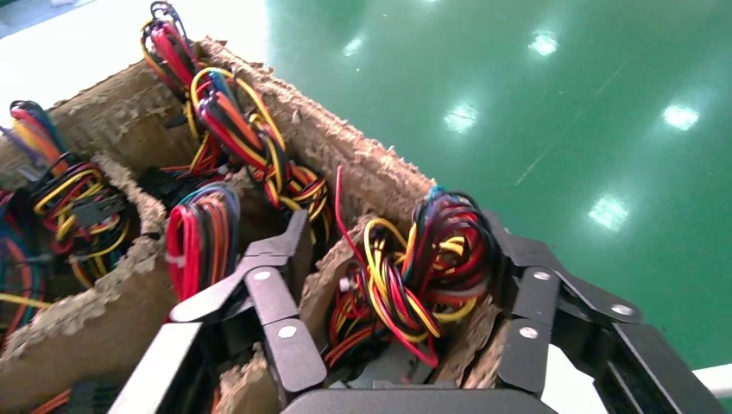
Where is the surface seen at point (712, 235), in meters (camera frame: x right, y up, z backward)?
(1.008, -0.073, -1.093)

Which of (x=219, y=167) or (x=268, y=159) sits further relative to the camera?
(x=219, y=167)

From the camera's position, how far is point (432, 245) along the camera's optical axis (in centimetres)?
15.6

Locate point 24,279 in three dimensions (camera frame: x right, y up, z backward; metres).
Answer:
(-0.184, -0.037, -0.200)

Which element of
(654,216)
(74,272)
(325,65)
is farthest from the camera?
(325,65)

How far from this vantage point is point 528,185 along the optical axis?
1212 millimetres

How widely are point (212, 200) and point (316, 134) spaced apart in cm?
6.7

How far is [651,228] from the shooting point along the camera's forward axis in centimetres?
111.8

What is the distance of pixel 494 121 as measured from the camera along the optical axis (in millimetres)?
1345

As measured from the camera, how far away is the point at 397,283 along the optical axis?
16.1 cm

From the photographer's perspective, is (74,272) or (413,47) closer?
(74,272)

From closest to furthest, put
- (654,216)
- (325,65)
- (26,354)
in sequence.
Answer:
(26,354), (654,216), (325,65)

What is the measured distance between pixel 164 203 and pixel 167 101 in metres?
0.07

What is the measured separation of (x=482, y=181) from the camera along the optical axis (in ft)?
4.03

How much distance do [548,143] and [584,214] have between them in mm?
280

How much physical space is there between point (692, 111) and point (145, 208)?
1.71 metres

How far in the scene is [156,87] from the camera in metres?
0.24

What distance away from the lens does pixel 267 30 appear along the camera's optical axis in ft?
5.43

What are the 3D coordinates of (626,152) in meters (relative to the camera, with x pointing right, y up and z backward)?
(0.861, 0.197, -1.248)

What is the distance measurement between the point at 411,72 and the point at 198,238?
1.45 meters

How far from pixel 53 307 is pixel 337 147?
0.16 meters

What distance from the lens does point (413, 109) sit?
1.39 metres

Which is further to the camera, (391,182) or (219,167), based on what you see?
(219,167)
